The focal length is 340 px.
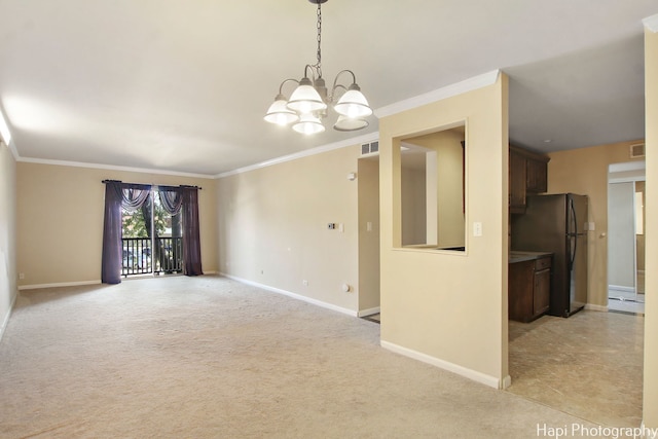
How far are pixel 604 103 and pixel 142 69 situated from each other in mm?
4197

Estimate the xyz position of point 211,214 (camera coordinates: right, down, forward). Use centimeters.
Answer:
(-298, -13, 868)

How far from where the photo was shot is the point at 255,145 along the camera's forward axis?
17.4ft

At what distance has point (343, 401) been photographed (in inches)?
98.8

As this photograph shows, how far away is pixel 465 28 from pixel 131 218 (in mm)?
7960

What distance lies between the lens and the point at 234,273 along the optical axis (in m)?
7.87

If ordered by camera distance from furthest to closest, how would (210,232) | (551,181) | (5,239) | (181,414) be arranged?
1. (210,232)
2. (551,181)
3. (5,239)
4. (181,414)

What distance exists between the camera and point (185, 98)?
330cm

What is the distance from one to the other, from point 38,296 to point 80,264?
118 centimetres

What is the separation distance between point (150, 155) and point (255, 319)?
3.67 metres

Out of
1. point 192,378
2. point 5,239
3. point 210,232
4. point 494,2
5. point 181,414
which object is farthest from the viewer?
point 210,232

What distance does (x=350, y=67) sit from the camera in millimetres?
2654

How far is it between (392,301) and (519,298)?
6.81ft

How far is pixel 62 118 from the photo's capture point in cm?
395

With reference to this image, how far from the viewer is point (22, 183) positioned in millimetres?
6480

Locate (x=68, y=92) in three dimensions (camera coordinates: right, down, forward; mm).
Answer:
(-2385, -1167, 3139)

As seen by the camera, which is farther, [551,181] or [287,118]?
[551,181]

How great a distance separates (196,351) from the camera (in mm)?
3510

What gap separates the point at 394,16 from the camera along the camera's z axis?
78.2 inches

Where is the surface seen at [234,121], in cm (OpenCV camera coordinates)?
(-112, -117, 409)

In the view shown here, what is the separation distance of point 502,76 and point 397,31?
1119mm

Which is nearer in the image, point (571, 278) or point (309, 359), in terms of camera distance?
point (309, 359)

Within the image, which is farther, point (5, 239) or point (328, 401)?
point (5, 239)
